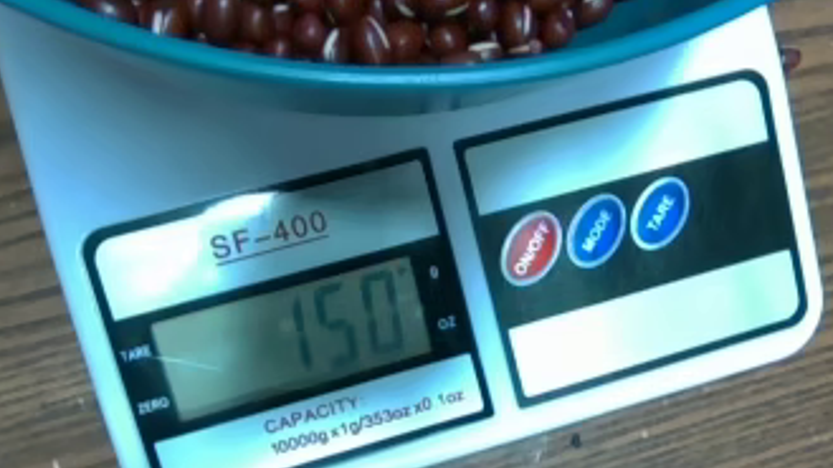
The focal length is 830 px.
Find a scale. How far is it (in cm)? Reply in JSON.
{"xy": [375, 292], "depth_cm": 16.3}
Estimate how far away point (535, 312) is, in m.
0.169
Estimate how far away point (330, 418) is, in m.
0.165
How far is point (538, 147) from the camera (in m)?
0.166
